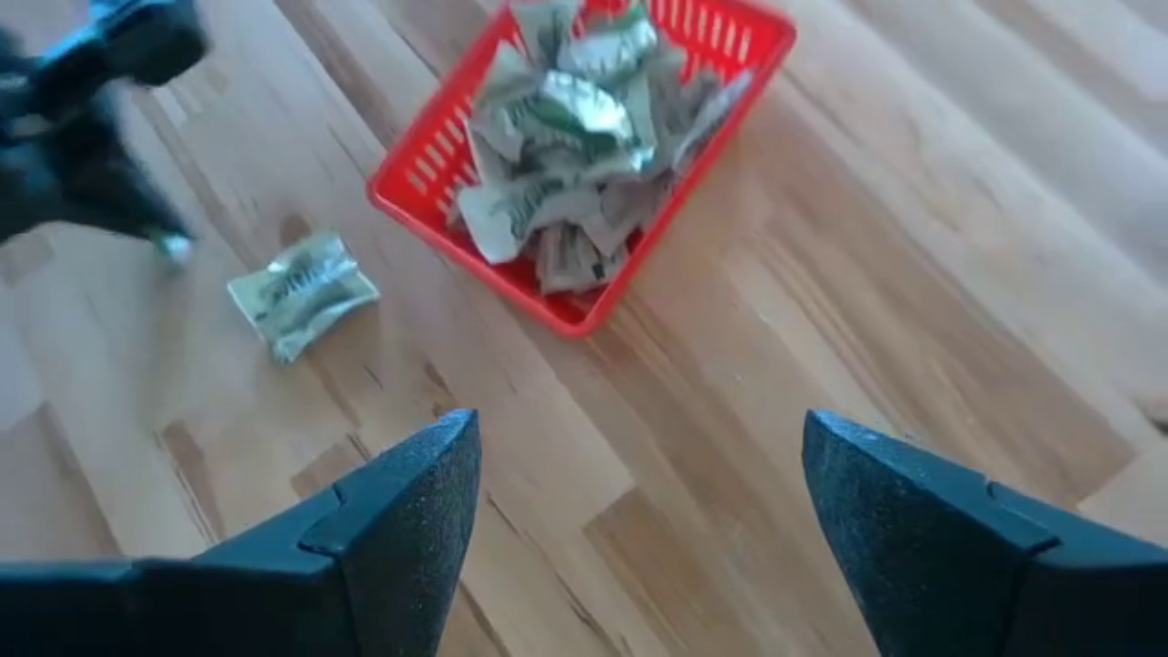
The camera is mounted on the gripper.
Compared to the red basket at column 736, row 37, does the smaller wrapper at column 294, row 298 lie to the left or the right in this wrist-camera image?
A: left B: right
A: left
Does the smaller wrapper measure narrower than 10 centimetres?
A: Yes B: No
A: Yes
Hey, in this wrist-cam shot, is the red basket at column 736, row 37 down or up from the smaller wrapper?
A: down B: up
B: up
